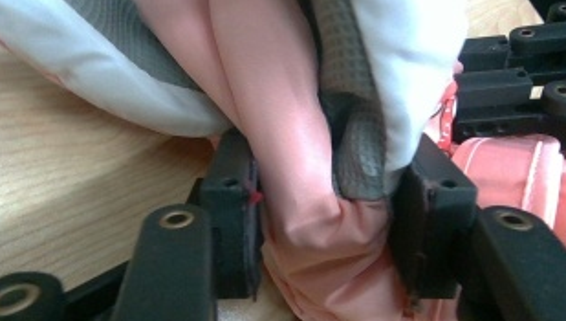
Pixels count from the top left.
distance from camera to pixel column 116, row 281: 6.8 cm
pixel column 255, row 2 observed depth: 7.4 cm
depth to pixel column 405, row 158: 8.0 cm
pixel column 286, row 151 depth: 8.0 cm
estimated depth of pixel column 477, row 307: 7.0 cm
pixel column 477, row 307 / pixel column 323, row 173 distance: 3.6 cm
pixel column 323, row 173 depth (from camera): 8.1 cm
